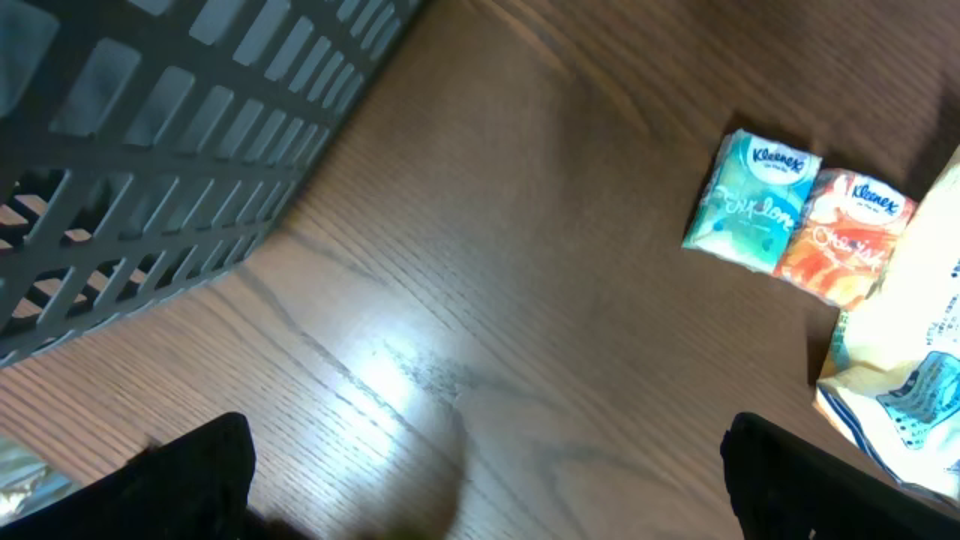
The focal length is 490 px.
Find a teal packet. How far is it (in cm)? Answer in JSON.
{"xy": [765, 173], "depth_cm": 28.1}
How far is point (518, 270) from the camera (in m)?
0.324
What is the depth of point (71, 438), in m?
0.350
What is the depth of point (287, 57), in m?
0.195
